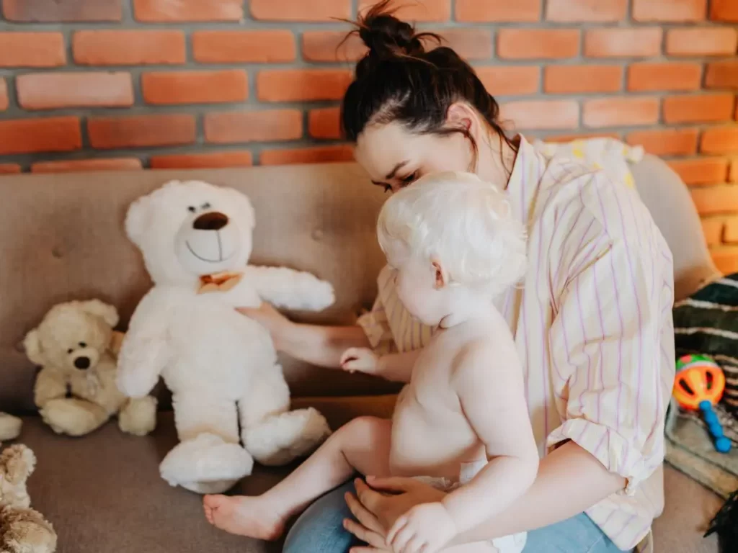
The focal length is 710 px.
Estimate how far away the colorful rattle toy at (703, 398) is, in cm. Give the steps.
Opposite edges: (707, 356), (716, 451)
True span ≈ 16.3 cm
Span in the image = sqrt((716 - 707)^2 + (451 - 356)^2) = 95 px
Depth = focal length * true span / span in the image = 710 * 16.3 / 95 = 121.8 cm
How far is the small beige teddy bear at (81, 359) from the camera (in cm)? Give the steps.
Opposite edges: (90, 299), (89, 432)
True span ≈ 24.8 cm
Span in the image = sqrt((90 - 89)^2 + (432 - 299)^2) = 133 px
Depth = focal length * true span / span in the image = 710 * 24.8 / 133 = 132.4 cm
